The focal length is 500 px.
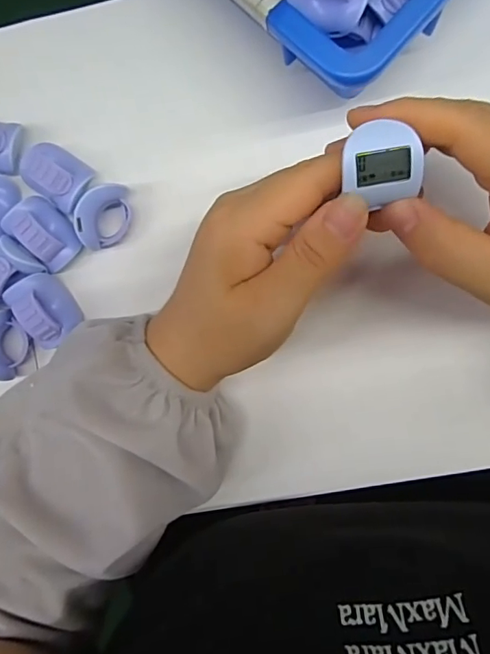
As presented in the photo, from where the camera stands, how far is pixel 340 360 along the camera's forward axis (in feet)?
0.959

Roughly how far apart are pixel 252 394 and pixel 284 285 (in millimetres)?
115

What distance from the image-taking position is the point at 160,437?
0.223 metres

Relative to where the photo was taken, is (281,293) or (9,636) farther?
(9,636)

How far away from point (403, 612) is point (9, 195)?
29.2cm

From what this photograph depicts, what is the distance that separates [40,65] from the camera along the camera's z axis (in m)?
0.311

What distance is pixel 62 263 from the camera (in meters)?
0.290

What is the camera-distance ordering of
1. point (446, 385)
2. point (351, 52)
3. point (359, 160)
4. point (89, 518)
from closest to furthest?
point (359, 160)
point (351, 52)
point (89, 518)
point (446, 385)

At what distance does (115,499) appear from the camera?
229mm

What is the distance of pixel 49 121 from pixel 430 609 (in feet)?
1.088

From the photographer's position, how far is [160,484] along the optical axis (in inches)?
9.12

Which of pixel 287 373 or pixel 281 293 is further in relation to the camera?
pixel 287 373

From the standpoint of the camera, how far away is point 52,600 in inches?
9.55

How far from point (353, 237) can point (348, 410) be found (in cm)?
13.2

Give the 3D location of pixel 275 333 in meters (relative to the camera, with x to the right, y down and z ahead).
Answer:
(0.012, 0.002, 0.195)

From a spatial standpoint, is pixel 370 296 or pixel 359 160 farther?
pixel 370 296

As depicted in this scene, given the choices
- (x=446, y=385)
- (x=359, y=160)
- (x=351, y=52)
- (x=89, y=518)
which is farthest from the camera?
(x=446, y=385)

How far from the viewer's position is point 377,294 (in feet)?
0.932

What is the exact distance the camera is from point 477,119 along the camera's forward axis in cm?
17.3

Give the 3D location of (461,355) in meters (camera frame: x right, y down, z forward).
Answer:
(0.121, 0.015, 0.280)

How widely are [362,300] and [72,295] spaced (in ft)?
0.564

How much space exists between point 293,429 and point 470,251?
0.150m

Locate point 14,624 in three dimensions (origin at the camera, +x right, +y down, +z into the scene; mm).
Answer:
(-107, 137, 242)
